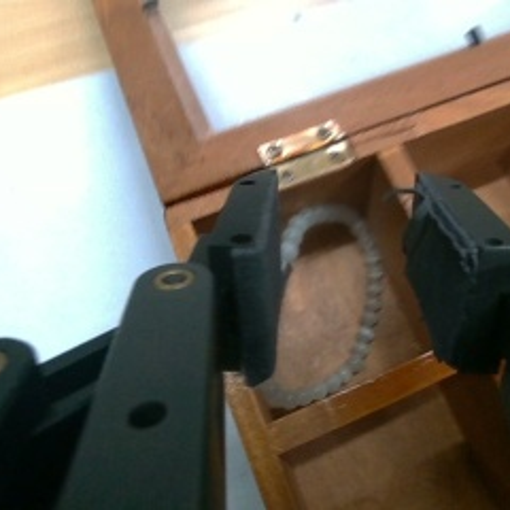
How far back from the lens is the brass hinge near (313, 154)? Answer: About 13.3 centimeters
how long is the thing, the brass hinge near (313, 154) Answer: About 2.4 centimeters
